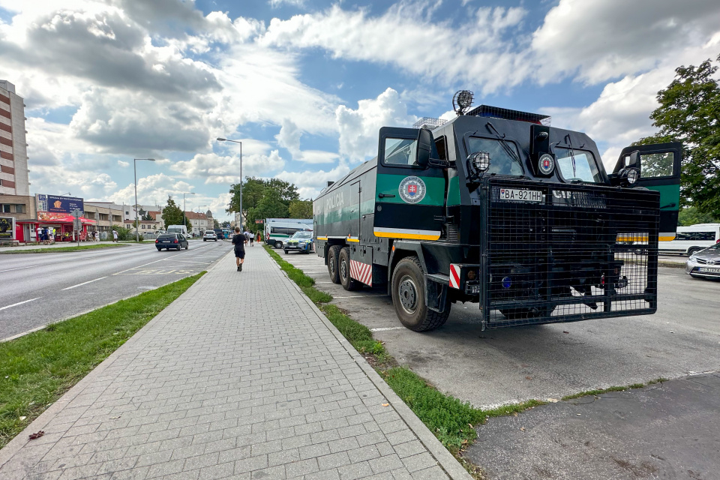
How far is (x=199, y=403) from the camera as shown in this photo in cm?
296

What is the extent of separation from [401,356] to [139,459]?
289 centimetres

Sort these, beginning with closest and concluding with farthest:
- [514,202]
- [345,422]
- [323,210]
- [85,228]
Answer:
1. [345,422]
2. [514,202]
3. [323,210]
4. [85,228]

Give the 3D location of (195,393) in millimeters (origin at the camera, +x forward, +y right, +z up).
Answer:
(3137, -1522, -1418)

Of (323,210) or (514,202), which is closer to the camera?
(514,202)

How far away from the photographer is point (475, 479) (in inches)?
83.6

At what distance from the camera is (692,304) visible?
25.5ft

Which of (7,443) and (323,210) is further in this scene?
(323,210)

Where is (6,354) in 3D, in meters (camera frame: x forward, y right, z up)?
(4.13, -4.30, -1.39)

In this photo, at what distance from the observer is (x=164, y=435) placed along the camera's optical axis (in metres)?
2.49

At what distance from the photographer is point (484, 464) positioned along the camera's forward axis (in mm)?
2297

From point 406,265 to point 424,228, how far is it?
65 centimetres

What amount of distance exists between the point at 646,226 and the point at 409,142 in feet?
10.4

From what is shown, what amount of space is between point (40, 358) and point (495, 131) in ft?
21.2

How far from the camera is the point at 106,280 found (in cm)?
1099

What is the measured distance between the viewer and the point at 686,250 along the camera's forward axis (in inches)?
973

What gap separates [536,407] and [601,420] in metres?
0.49

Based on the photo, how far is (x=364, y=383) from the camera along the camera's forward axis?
333 centimetres

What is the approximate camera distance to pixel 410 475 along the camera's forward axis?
6.81 ft

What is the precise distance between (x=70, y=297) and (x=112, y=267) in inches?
310

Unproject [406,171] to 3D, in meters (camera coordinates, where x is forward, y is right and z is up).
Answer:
(4.88, 0.67, 0.99)

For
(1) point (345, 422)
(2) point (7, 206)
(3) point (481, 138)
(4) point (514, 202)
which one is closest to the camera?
(1) point (345, 422)

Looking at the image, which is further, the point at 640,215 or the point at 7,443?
the point at 640,215
